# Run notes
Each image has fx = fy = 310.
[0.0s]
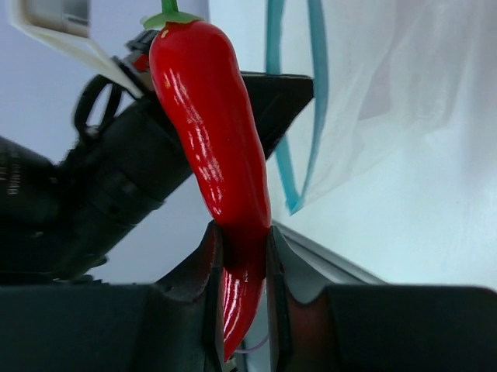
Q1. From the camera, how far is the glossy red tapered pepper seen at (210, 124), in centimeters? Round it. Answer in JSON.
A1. {"result_cm": 10}

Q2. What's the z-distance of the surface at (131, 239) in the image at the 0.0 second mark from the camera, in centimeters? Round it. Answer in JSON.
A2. {"result_cm": 80}

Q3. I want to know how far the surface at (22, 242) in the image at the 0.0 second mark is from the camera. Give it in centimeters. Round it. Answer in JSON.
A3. {"result_cm": 15}

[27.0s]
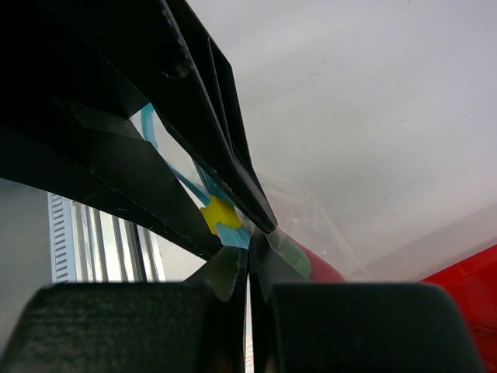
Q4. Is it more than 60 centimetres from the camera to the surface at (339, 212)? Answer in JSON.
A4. {"result": false}

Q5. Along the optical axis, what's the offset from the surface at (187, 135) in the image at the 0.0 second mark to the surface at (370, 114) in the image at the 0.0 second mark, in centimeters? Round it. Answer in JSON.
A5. {"result_cm": 27}

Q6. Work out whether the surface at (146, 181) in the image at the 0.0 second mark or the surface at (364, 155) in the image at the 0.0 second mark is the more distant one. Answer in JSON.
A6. {"result": "surface at (364, 155) in the image at the 0.0 second mark"}

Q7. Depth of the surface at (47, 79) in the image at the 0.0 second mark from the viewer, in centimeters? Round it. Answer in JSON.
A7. {"result_cm": 63}

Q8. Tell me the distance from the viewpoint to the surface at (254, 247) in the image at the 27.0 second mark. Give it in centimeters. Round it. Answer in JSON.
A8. {"result_cm": 11}

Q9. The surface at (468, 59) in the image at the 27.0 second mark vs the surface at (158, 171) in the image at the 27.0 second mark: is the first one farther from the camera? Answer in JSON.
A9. {"result": true}

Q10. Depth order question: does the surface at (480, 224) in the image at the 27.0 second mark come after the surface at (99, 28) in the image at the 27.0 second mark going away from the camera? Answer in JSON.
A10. {"result": true}

